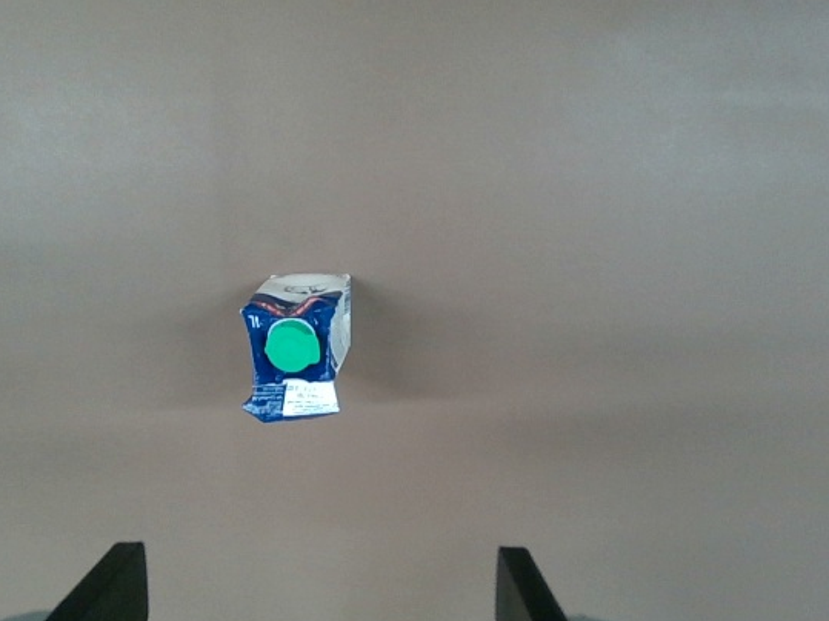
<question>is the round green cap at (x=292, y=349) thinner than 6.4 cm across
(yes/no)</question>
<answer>yes</answer>
